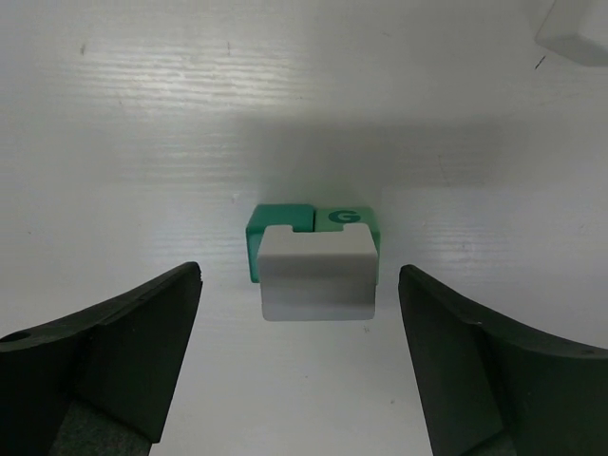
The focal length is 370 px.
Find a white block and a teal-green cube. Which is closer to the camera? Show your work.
White block: at (317, 275), depth ≈ 13.9 cm
Teal-green cube: at (298, 216), depth ≈ 17.6 cm
Comparison: 13.9 < 17.6
Closer: white block
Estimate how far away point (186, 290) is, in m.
0.135
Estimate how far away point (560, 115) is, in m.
0.170
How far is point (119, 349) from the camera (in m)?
0.089
